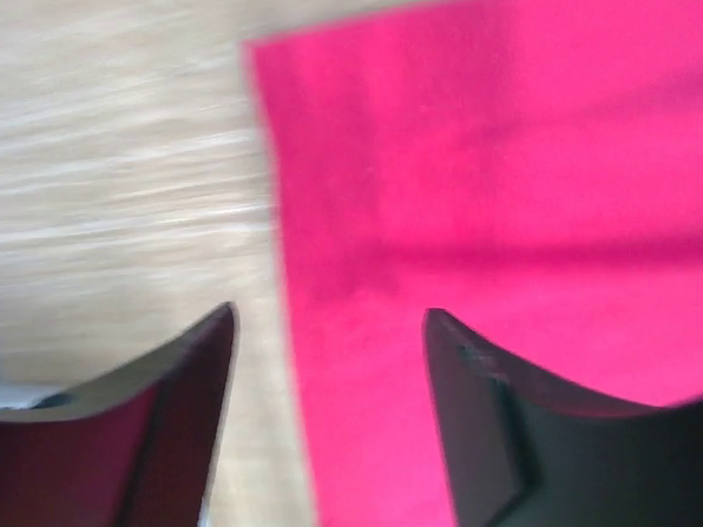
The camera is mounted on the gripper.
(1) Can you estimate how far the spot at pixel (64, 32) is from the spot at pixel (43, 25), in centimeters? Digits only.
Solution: 1.3
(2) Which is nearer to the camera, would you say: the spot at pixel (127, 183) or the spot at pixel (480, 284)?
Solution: spot at pixel (480, 284)
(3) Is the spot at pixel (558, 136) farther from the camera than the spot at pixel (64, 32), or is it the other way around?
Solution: spot at pixel (64, 32)
